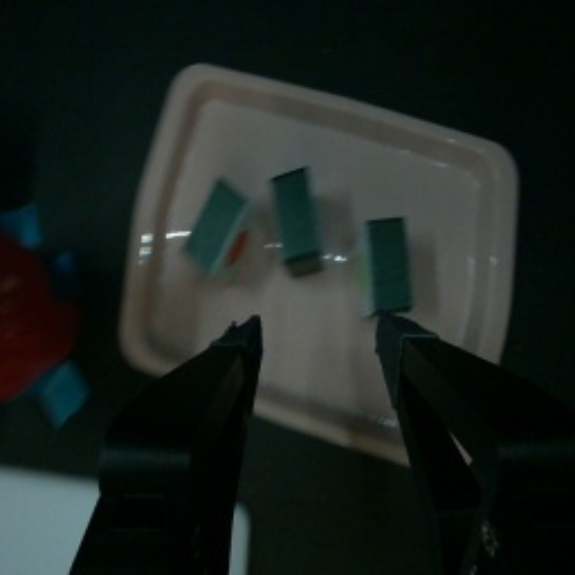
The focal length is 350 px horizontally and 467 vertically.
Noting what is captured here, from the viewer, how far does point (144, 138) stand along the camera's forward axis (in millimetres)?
271

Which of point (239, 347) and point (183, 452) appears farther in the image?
point (239, 347)

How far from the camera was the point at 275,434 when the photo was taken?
23.9cm

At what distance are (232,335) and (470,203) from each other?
19.4 centimetres

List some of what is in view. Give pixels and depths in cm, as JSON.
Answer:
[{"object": "pink plate", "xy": [439, 192], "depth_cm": 24.2}]

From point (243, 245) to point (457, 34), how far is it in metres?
0.193

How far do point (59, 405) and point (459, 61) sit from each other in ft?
1.130

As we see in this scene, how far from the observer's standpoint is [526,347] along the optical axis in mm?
230

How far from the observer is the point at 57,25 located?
0.290m

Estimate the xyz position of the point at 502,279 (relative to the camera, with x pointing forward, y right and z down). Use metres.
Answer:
(0.226, 0.137, -0.004)

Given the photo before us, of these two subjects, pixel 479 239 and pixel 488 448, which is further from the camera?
pixel 479 239

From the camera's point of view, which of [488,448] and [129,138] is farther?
[129,138]

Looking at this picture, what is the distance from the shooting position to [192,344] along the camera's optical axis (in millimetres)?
254

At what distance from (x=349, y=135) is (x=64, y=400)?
0.825 feet

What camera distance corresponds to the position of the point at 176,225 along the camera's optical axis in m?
0.264

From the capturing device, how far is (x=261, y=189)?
0.846 ft

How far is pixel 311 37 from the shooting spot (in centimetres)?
26.5

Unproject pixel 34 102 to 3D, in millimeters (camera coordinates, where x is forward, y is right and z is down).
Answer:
(286, -210, -115)
